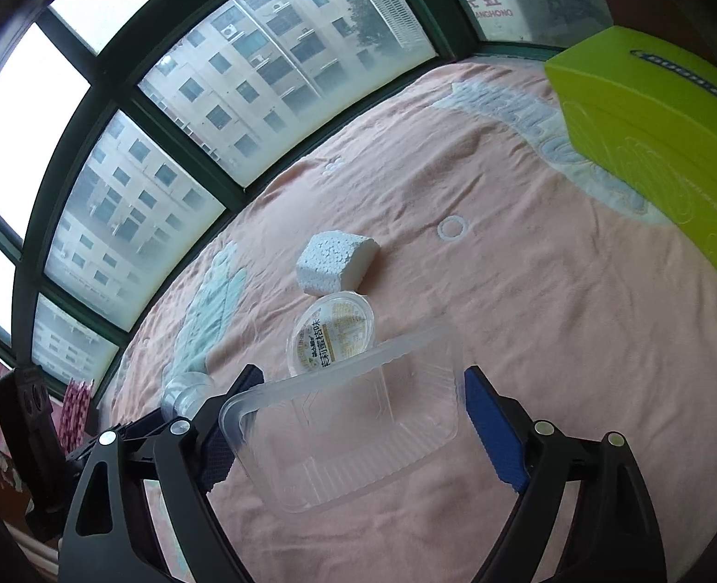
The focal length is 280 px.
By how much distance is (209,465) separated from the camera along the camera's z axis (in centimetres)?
6.3

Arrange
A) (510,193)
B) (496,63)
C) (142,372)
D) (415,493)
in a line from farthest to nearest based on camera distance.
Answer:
(142,372) > (496,63) > (510,193) > (415,493)

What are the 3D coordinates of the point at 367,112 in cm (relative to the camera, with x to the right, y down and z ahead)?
(1.6, -35.4, 48.4)

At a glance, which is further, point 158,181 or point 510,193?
point 158,181

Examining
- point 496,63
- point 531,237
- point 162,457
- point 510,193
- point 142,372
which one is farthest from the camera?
point 142,372

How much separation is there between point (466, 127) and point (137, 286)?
84.6 cm

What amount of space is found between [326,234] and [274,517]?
24.7 centimetres

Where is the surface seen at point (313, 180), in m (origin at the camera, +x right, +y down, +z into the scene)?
(-0.071, -0.176, 0.423)

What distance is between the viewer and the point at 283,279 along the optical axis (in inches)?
12.36

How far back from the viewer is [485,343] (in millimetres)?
152

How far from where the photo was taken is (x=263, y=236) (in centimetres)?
41.2

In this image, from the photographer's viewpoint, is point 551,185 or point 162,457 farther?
point 551,185

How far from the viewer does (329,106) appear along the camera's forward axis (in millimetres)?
521

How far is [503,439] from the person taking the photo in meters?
0.073

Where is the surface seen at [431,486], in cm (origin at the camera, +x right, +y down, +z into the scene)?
(3.9, 10.5, 12.3)

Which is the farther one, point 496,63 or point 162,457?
point 496,63

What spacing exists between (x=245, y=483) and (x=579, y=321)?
27.2cm

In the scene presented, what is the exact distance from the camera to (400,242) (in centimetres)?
23.7

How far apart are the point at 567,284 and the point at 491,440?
112 mm

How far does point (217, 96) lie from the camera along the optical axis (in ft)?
1.395

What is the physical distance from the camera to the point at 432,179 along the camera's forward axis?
25.7 cm

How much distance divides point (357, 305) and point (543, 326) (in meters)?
0.114

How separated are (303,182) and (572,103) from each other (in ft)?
1.328
